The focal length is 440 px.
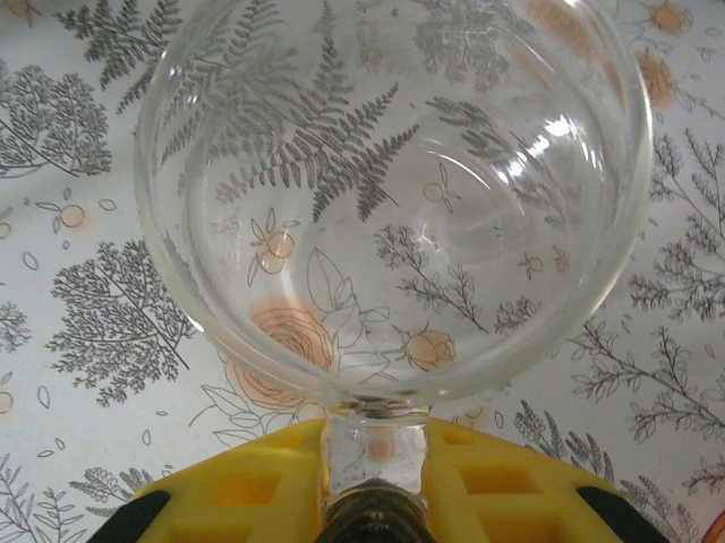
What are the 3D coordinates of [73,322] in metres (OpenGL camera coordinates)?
(-0.110, -0.019, -0.164)

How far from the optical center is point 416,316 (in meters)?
0.175

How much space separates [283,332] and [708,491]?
178 mm

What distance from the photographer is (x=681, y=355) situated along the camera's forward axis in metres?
0.182

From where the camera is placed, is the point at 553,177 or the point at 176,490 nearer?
the point at 176,490

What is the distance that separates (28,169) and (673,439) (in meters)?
0.278

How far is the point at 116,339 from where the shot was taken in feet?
0.540

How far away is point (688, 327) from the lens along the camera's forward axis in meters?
0.184

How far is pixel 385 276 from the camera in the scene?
6.97 inches

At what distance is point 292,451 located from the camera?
0.075 meters

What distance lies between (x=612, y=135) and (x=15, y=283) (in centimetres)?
25.3

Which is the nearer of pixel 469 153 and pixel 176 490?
pixel 176 490

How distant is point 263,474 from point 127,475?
11.8cm

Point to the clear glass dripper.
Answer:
(385, 205)

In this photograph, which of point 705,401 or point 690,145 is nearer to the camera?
point 705,401

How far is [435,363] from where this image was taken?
0.566 ft

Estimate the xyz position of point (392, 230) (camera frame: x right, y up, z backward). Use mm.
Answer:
(11, 17, -181)

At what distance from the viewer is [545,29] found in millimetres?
204
